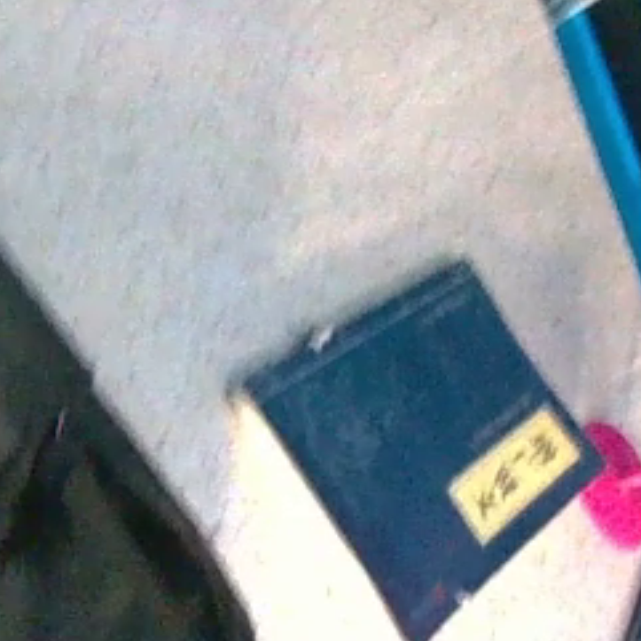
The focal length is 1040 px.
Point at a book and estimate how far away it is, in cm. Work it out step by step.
Pixel: (421, 424)
Edge pixels: (353, 320), (507, 556)
Size in the image = √((507 - 353)² + (556 - 320)²) = 282 px
True size ≈ 12.8 cm
Depth = focal length × true size / size in the image = 1040 × 12.8 / 282 = 47.2 cm
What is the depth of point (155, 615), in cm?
28.6
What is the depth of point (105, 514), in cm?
28.3
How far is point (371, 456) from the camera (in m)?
0.44
